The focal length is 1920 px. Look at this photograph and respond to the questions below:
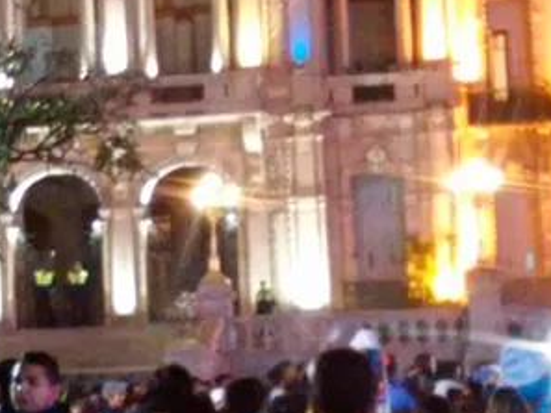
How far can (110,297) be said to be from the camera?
119 feet

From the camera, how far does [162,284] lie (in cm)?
3693

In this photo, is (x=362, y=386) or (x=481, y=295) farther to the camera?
(x=481, y=295)

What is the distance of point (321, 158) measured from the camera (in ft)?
118

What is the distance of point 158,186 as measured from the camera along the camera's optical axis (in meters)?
37.1

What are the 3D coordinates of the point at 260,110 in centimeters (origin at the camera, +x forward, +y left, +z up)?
(3581, 28, 180)

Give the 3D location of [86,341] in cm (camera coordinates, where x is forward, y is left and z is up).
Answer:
(3409, 337, -241)

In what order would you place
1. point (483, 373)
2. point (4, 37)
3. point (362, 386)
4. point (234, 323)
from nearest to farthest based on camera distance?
point (362, 386) → point (483, 373) → point (234, 323) → point (4, 37)

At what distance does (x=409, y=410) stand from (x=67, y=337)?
24.2 metres

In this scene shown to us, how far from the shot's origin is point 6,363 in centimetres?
993

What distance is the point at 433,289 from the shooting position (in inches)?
1405

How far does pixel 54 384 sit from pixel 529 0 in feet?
108

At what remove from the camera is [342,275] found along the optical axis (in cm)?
3630

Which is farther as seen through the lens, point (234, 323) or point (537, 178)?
point (537, 178)

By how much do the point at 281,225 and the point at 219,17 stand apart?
4168 millimetres

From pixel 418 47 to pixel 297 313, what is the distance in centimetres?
678

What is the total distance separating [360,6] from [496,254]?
5742mm

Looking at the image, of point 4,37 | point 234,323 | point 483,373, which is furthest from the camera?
point 4,37

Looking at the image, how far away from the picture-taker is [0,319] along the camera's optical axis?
36.4m

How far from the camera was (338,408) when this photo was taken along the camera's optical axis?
18.9 feet

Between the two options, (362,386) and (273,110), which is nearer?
(362,386)

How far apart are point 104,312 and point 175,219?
7.47 feet

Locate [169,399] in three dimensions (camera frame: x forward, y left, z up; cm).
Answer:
(1046, 58, -105)
